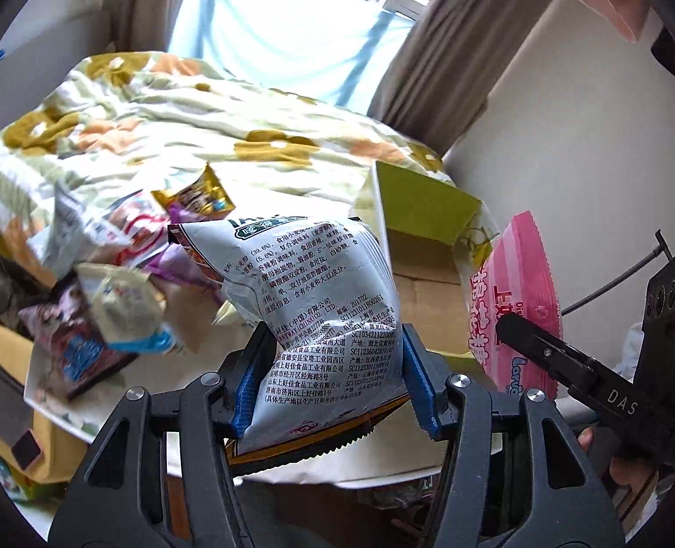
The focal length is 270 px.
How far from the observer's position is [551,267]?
74.4 centimetres

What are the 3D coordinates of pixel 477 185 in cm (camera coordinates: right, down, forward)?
(70.8, -43.7, 117.4)

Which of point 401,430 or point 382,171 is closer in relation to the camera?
point 401,430

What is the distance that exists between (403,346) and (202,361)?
259 millimetres

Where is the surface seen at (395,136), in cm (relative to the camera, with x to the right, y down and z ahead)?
(29.3, -69.0, 121.5)

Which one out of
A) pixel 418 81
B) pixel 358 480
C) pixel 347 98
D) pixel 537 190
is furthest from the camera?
pixel 347 98

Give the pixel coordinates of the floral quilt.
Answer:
[206,120]

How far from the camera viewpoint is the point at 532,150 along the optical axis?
843 mm

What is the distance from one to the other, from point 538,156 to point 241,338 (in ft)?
4.01

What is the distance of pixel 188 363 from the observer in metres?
0.26

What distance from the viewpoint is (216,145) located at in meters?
0.72

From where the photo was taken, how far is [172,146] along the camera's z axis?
64.7 cm

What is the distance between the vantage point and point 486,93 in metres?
1.06

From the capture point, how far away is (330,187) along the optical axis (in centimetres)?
79.7

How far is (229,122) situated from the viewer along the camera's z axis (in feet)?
2.54

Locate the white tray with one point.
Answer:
(53, 386)

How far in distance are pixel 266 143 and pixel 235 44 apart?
3.007 feet

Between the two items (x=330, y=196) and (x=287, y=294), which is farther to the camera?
(x=330, y=196)

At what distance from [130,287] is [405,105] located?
1521mm
